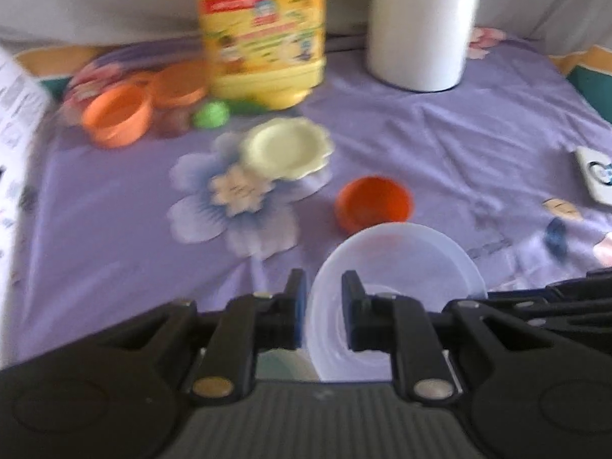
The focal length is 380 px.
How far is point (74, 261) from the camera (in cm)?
32.2
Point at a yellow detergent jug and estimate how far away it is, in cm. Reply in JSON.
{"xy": [261, 15], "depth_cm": 39.7}
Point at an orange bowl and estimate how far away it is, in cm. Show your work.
Position in the image: (373, 203)
Endpoints: (334, 211), (410, 192)
Apparent size = sqrt((410 - 334)**2 + (211 - 192)**2) = 78 px
Actual size ~ 7.2 cm
Depth = focal length * actual size / apparent size = 380 * 7.2 / 78 = 35.1 cm
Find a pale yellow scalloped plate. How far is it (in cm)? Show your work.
Position in the image: (286, 147)
Endpoints: (238, 149), (333, 149)
Apparent size = 333 - 238 = 95 px
Actual size ~ 10.7 cm
Depth = focal length * actual size / apparent size = 380 * 10.7 / 95 = 42.8 cm
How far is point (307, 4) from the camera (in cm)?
40.4
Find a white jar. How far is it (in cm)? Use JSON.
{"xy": [423, 4], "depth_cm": 41.5}
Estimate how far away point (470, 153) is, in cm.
42.3
